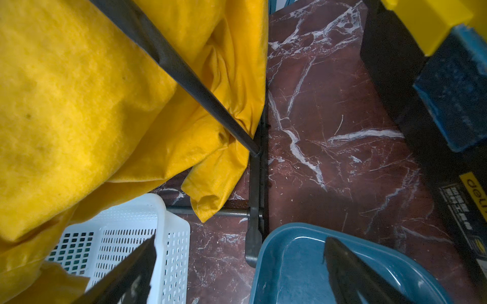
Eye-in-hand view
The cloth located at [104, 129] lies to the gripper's left.
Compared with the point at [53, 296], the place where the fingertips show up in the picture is higher.
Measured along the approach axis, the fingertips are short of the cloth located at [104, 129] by 3.7 cm.
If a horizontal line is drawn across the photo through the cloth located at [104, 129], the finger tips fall below it.
